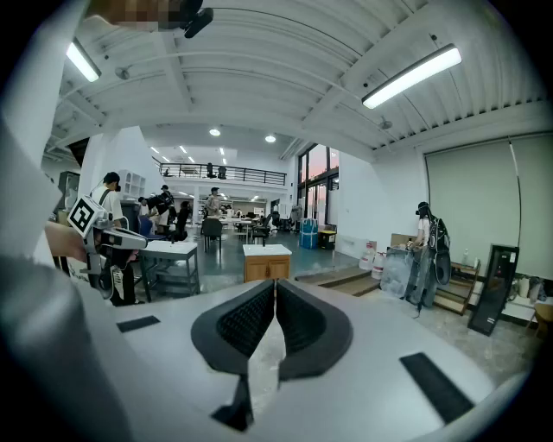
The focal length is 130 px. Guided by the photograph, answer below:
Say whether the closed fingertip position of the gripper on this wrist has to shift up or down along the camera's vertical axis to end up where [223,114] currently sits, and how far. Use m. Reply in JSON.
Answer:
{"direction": "up", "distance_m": 1.572}

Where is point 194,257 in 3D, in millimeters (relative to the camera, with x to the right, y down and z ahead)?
(-1158, 548, 1601)

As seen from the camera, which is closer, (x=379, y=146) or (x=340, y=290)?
(x=340, y=290)

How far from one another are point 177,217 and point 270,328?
253.1 cm

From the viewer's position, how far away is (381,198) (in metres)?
2.495

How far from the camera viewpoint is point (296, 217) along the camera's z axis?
6343mm

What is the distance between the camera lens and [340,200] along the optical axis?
3.737 meters

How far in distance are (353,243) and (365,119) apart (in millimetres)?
2712

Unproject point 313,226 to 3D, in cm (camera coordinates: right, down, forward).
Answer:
(102.1, 24.6, 377.4)

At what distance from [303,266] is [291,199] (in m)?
4.447

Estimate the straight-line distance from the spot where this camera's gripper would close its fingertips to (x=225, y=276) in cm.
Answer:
204.5

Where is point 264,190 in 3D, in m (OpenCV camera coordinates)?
(-0.690, -1.420, 6.552)

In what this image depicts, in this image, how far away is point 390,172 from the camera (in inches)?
89.15

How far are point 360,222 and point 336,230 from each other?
43.45 inches

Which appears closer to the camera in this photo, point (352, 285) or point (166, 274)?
point (166, 274)

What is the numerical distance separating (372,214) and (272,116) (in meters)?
2.922

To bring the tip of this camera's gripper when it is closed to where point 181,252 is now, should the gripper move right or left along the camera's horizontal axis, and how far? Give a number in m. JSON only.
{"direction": "left", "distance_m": 1.114}

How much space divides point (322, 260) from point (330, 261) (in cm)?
17.4

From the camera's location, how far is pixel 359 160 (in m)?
3.029

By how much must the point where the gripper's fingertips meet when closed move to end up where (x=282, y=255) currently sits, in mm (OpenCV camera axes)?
(54, 419, 1533)

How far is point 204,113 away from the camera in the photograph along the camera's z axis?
1.456 meters

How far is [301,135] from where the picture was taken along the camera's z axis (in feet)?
6.683

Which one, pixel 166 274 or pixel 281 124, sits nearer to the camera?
pixel 166 274

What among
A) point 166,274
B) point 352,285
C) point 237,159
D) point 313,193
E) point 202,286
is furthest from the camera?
point 237,159

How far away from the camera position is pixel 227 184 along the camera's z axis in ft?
20.547

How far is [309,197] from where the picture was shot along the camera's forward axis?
5.954m

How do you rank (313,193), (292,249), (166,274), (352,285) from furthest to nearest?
1. (313,193)
2. (292,249)
3. (352,285)
4. (166,274)
